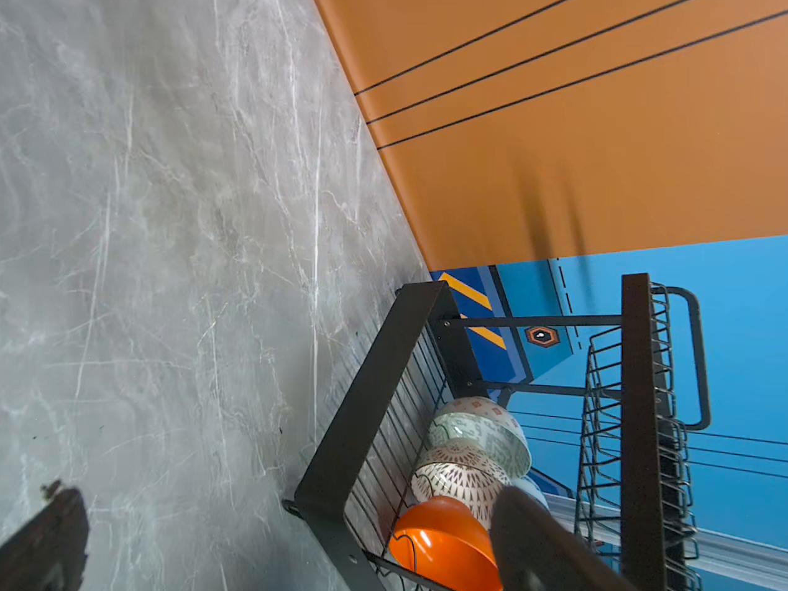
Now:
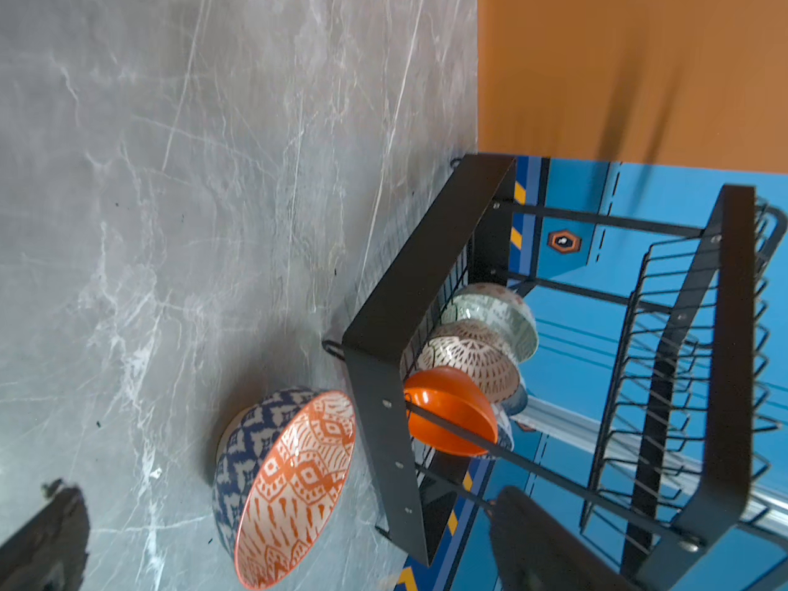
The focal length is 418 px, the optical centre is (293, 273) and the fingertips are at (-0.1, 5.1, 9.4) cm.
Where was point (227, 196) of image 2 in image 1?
[144, 399]
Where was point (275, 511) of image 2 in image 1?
out of view
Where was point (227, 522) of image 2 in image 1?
out of view
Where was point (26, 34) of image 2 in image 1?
out of view
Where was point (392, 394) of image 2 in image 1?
[354, 551]
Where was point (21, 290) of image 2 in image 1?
out of view
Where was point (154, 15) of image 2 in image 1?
[56, 289]
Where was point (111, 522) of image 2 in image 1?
out of view
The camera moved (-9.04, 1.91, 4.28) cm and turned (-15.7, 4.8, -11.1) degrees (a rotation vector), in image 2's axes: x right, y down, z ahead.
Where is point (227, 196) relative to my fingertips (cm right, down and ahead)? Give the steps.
In image 1: (144, 399)
Lens distortion: small
Corrected for the turn = (144, 399) rotated by (15.7, -4.8, 11.1) degrees = (98, 250)
Disparity in x = 98 - 227 = -129 px
Pixels from centre = 98 - 293 = -195 px
Depth = (focal length · move right - pixels from centre · move ahead) / disparity = (418 · (-9.04) - (-195) · 4.28) / (-129) = (-3778.72 - (-834.6)) / (-129) = -2944.12 / (-129) = 22.8 cm
Right of the camera ≈ -3.6 cm
Down from the camera ≈ -3.9 cm
From the fingertips = (right, down, depth) - fingertips = (-3.6, -3.9, 22.8) - (-0.1, 5.1, 9.4) = (-3.5, -9.0, 13.4) cm
Between the fingers? no
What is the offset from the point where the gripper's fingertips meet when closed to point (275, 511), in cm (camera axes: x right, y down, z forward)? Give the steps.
In image 1: out of view, so can't triangulate
Depth ≈ 29.5 cm
Right of the camera ≈ -1.2 cm
Down from the camera ≈ 15.7 cm
From the fingertips = (right, down, depth) - fingertips = (-1.2, 15.7, 29.5) - (-0.1, 5.1, 9.4) = (-1.1, 10.6, 20.1) cm
Between the fingers? no
